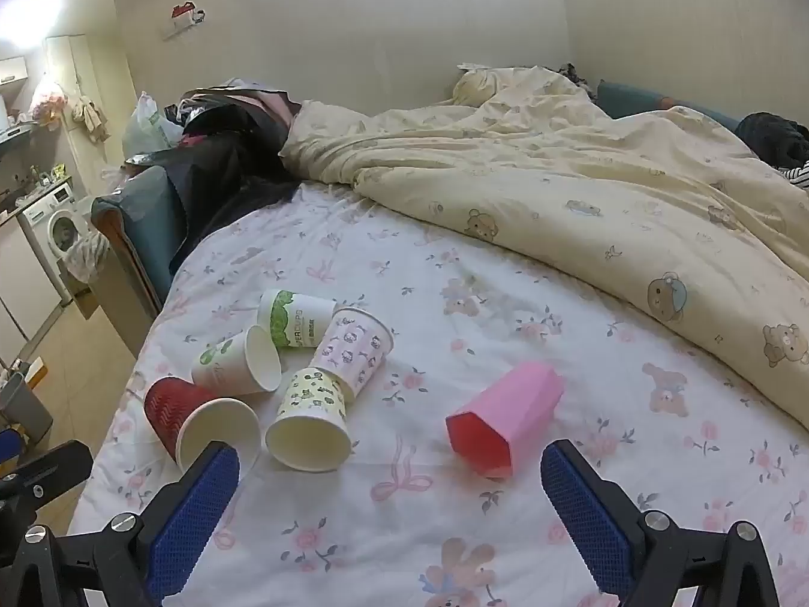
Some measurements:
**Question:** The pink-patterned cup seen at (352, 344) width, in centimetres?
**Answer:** 5.9 cm

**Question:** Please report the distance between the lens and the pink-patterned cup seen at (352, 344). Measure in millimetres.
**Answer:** 338 mm

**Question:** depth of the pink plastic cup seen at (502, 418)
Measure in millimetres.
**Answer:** 252 mm

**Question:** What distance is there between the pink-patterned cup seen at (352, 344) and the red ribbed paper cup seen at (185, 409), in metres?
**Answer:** 0.161 m

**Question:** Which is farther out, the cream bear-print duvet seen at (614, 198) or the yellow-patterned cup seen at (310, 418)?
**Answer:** the cream bear-print duvet

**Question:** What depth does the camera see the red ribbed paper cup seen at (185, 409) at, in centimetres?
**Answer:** 26.5 cm

